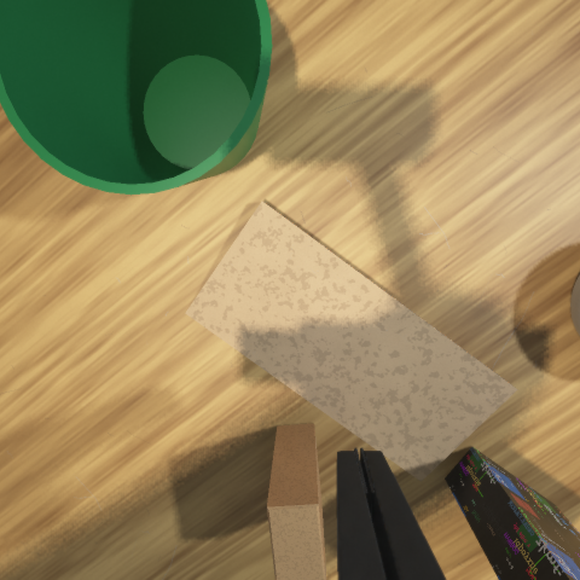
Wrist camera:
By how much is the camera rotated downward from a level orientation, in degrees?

81 degrees

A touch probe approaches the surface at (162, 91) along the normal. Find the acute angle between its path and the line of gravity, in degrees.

0 degrees

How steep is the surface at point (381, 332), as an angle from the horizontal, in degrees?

8 degrees

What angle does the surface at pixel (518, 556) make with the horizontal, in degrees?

90 degrees

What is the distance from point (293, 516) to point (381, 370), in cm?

8.4 cm

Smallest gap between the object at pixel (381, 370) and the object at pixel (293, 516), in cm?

0.8 cm

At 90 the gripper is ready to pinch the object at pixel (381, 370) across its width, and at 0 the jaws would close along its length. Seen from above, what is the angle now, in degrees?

37 degrees

